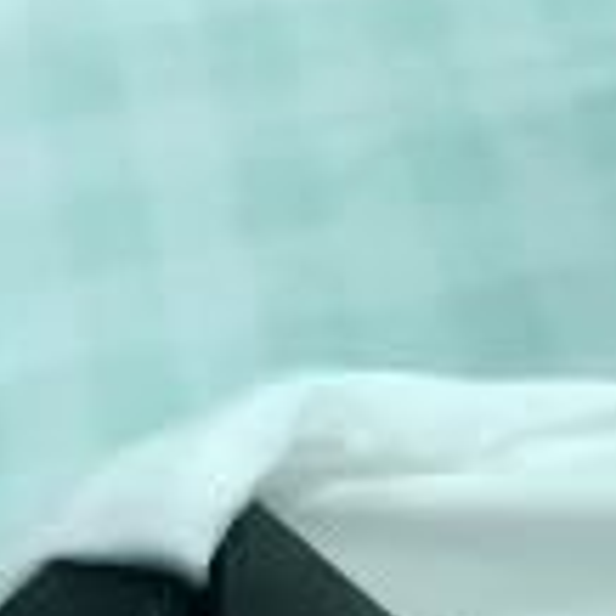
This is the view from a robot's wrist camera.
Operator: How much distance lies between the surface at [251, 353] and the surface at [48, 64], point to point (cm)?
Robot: approx. 16.6 cm
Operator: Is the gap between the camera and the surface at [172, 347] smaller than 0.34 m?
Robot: no
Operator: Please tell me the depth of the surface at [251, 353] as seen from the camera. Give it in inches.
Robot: approx. 22.7 in
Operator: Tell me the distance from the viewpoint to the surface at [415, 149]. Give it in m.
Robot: approx. 0.613 m
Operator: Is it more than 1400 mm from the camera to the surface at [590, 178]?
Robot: no
